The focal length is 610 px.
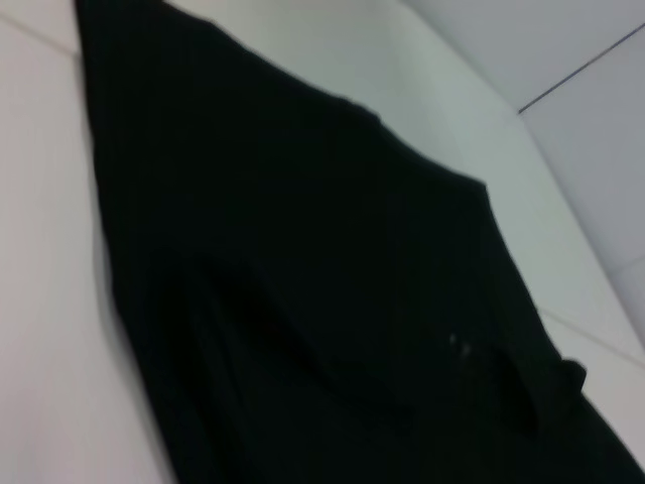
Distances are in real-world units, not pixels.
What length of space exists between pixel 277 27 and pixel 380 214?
0.196 meters

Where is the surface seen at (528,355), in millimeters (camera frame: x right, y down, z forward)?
(188, 98, 548)

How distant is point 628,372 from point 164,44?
0.695 m

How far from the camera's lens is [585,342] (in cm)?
72.1

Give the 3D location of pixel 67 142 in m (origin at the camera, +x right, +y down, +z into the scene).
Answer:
(-0.117, -0.048, 0.292)

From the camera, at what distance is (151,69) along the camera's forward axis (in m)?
0.370

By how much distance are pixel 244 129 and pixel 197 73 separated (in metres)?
0.047

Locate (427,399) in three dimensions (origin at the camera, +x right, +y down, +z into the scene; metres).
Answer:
(0.070, 0.097, 0.385)

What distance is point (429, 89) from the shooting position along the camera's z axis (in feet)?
2.634

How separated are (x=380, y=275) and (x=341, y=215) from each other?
2.06 inches

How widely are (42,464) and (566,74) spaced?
3.606 ft

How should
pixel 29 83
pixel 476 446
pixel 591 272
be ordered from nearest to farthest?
1. pixel 29 83
2. pixel 476 446
3. pixel 591 272

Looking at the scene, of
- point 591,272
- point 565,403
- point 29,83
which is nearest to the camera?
point 29,83

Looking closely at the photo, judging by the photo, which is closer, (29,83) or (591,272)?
(29,83)

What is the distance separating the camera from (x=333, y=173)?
0.471m

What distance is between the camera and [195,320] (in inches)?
10.84

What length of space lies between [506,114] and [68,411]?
98.6 cm

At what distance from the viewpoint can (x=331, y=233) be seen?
1.377ft

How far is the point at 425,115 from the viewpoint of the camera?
2.398 ft

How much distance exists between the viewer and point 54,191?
0.271 meters

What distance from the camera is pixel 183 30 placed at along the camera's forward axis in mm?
420

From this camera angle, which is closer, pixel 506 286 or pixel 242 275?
pixel 242 275

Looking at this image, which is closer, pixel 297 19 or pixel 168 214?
pixel 168 214
